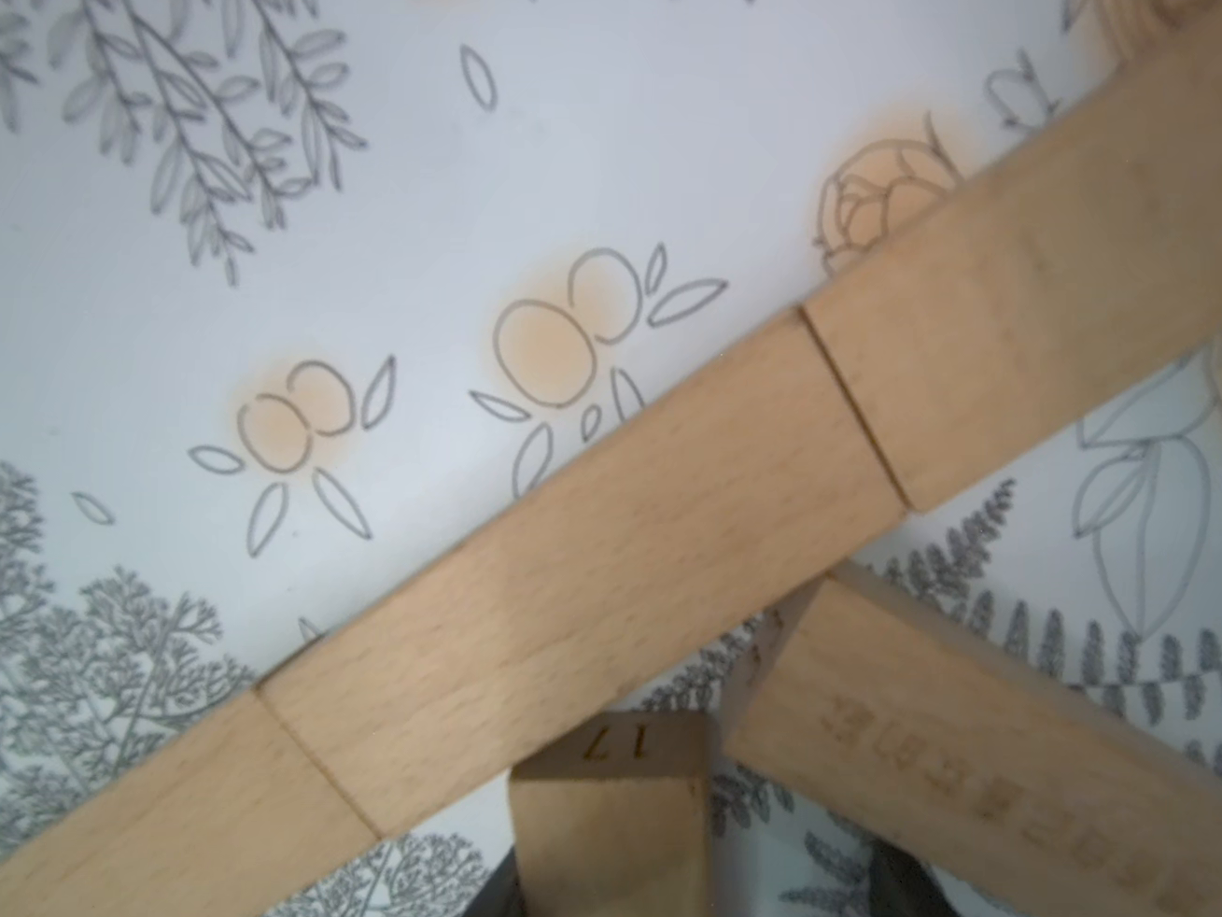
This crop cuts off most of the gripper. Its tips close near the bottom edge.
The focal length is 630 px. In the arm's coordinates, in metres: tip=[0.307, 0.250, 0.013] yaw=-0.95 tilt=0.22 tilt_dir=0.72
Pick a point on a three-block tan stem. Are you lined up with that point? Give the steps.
Three-block tan stem: at (568, 575)
Going straight down, the gripper lands at: (701, 876)
Offset right in the image ≈ -0.015 m
Offset up in the image ≈ 0.049 m
Image right, in the arm's axes = (cos(yaw), sin(yaw)) = (cos(-0.95), sin(-0.95)) = (0.582, -0.813)
Image up, in the arm's axes = (-sin(yaw), cos(yaw)) = (0.813, 0.582)
Move = offset right × image right + offset up × image up = -0.015 × (0.582, -0.813) + 0.049 × (0.813, 0.582) = (0.031, 0.041) m
Goal = tip + move = (0.307, 0.250) + (0.031, 0.041) = (0.338, 0.291) m
Distance to move = √(0.031² + 0.041²) = 0.051 m
Lined up (within 0.02 m)? 0.051 ≥ 0.02, so no
